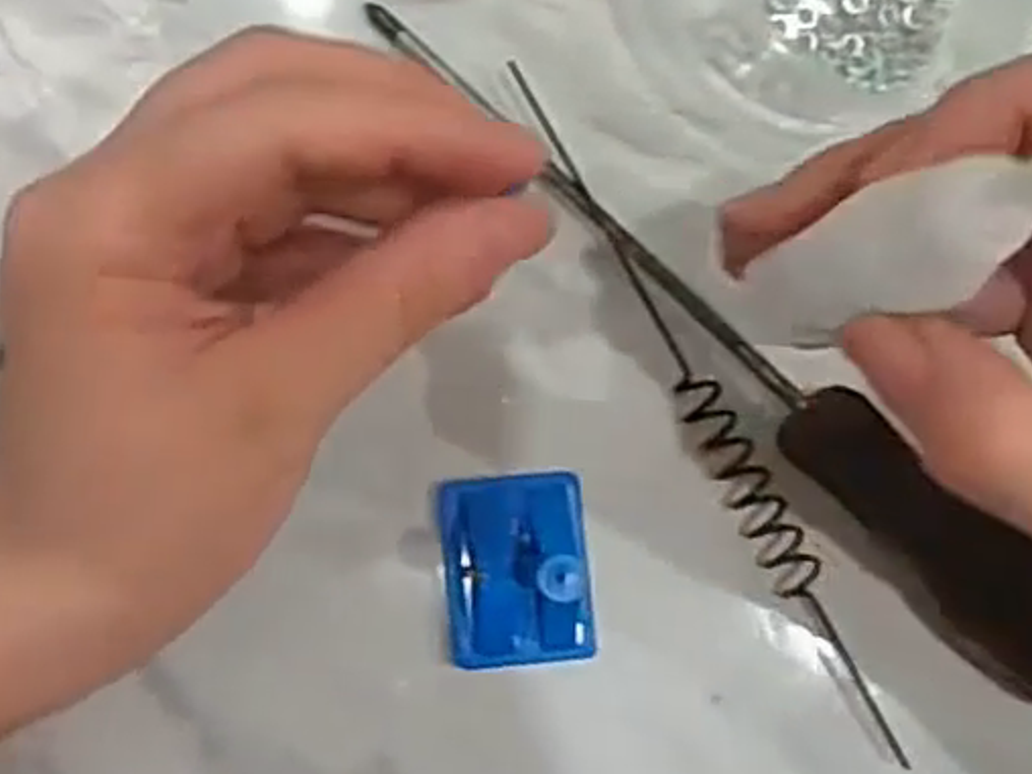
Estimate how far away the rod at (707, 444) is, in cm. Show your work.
Endpoints: (507, 70), (907, 766)
True size ≈ 19.8 cm
Size in the image = sqrt((907 - 507)^2 + (766 - 70)^2) = 803 px
Focal length ≈ 1280 px
Distance = focal length * true size / size in the image = 1280 * 19.8 / 803 = 31.6 cm
